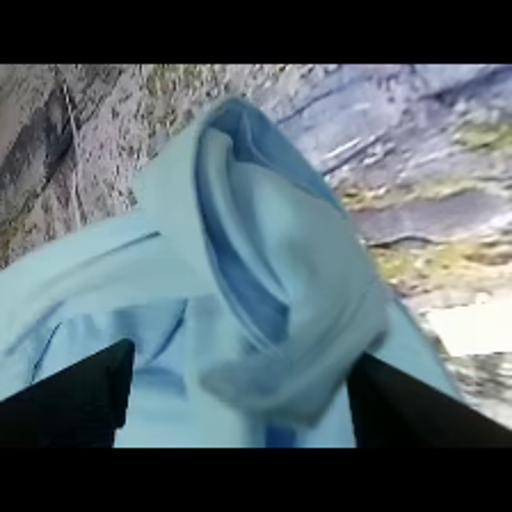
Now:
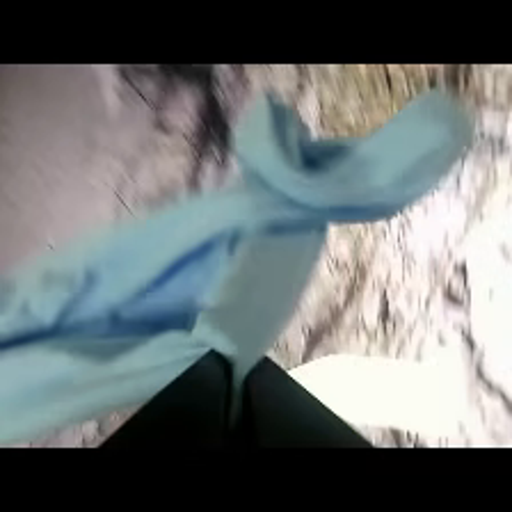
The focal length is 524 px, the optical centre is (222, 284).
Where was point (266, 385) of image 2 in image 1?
on the gripper
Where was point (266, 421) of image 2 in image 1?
on the gripper
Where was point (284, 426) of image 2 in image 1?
on the gripper
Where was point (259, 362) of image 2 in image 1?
on the gripper
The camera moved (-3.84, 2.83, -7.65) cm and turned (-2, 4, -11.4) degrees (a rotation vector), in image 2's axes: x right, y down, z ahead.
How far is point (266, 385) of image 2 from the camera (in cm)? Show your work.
Match in image 1: it moves with the camera, so can't triangulate
Estimated depth ≈ 12.8 cm
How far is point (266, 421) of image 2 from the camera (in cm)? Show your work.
Match in image 1: it moves with the camera, so can't triangulate
Estimated depth ≈ 11.1 cm
